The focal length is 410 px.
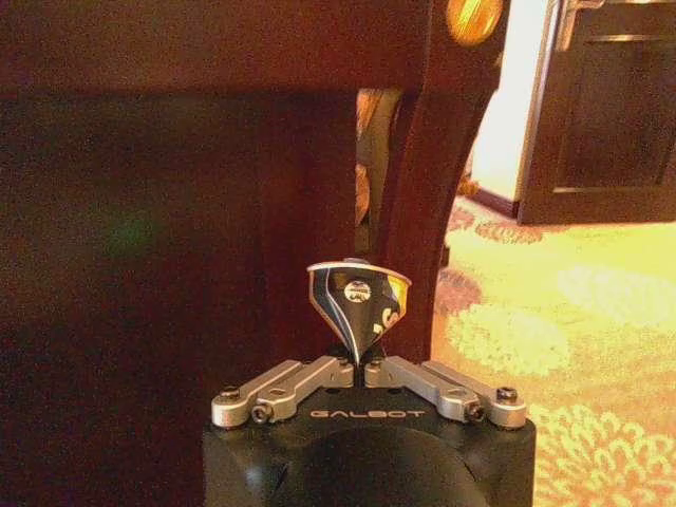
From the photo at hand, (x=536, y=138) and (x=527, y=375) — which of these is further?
(x=536, y=138)

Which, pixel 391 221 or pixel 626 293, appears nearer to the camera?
pixel 391 221

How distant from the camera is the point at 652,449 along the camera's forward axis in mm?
797

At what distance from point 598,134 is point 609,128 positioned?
0.175ft

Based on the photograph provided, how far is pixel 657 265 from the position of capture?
155.3 cm

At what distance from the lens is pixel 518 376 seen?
3.275 feet

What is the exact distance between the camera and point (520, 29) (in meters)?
1.855

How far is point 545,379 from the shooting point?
0.984 m

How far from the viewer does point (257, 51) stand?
0.958 feet

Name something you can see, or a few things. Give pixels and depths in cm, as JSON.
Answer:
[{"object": "leg", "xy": [417, 190], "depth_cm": 40.5}]

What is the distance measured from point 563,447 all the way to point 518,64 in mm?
1717

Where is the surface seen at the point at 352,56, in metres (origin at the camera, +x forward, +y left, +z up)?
(0.306, -0.015, 0.149)

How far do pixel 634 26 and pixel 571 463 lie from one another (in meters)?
1.749

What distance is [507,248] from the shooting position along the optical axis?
1.730 metres

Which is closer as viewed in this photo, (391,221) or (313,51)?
(313,51)

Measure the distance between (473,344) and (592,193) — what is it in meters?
1.273

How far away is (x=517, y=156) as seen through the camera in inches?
77.69

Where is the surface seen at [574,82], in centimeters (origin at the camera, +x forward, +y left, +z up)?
(172.7, -102.1, 73.2)
